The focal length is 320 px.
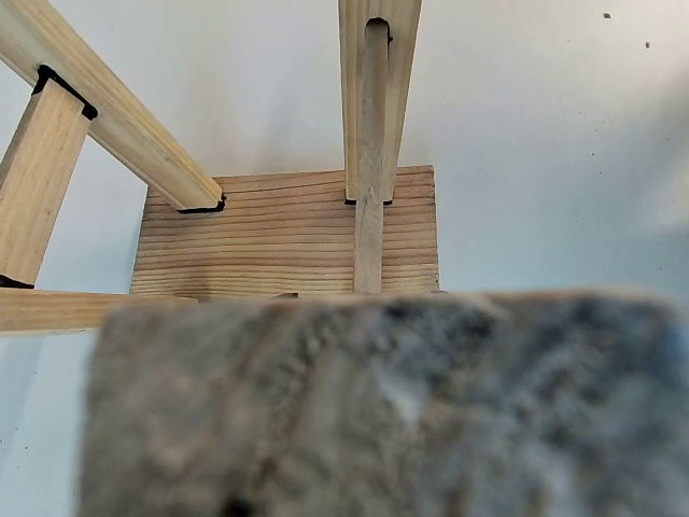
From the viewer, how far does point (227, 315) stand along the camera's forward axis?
78mm

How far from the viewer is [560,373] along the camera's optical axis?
0.068 metres

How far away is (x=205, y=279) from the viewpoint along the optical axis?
0.260 m

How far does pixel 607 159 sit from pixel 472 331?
0.938ft

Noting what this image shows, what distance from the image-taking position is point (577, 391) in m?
0.068

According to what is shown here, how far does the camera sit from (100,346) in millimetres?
108

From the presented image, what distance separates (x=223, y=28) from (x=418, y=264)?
1.062 ft

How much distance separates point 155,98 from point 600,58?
41.7 centimetres

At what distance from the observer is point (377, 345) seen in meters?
0.058

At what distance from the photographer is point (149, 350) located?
8.3 centimetres

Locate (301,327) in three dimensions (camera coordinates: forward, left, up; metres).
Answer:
(0.062, 0.010, -0.009)

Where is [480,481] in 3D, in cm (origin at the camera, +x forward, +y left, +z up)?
(5.2, -2.0, -3.2)

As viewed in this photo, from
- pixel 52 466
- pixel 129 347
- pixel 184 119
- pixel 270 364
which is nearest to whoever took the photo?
pixel 270 364

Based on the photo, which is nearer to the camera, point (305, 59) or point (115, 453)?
point (115, 453)

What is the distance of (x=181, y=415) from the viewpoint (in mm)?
64

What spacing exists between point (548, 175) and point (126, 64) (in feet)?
1.403

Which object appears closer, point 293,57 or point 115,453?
point 115,453

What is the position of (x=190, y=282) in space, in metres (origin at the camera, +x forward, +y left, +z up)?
(0.260, 0.132, -0.002)

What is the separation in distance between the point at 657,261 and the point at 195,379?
30.8 centimetres

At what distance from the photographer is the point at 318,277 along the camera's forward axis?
0.819ft

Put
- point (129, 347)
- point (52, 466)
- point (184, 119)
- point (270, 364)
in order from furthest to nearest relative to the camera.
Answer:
point (184, 119)
point (52, 466)
point (129, 347)
point (270, 364)

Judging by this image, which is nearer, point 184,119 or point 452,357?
point 452,357

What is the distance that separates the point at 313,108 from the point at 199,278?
0.185 meters
